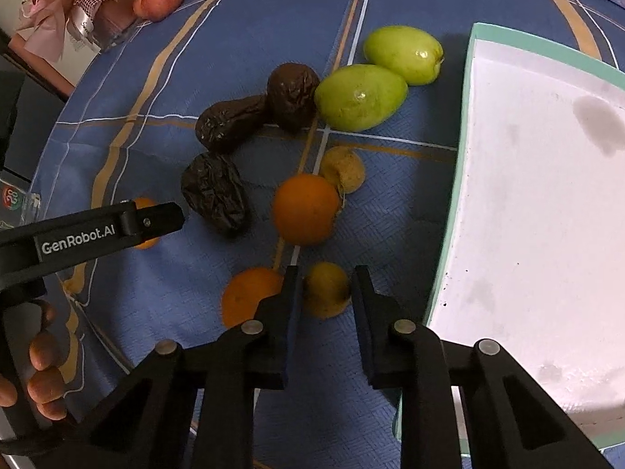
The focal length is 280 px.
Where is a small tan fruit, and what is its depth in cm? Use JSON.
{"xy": [346, 170], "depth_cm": 14.2}
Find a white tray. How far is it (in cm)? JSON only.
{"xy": [462, 144], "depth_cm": 11.9}
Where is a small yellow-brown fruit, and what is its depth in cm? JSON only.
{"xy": [326, 290], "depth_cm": 12.3}
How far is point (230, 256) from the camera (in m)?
0.163
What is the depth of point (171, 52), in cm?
26.9
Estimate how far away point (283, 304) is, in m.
0.092
